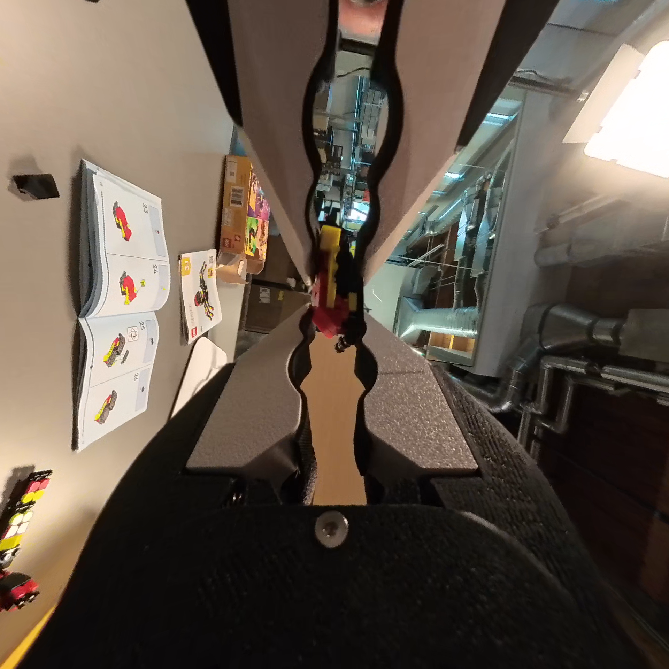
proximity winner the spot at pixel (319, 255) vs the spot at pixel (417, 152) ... the spot at pixel (417, 152)
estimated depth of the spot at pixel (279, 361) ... 9.7 centimeters
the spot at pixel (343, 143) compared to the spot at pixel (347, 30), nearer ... the spot at pixel (347, 30)
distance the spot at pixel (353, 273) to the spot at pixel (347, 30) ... 9.8 centimeters
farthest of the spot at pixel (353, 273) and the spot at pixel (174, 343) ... the spot at pixel (174, 343)
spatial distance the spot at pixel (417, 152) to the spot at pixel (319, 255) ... 4.9 centimeters
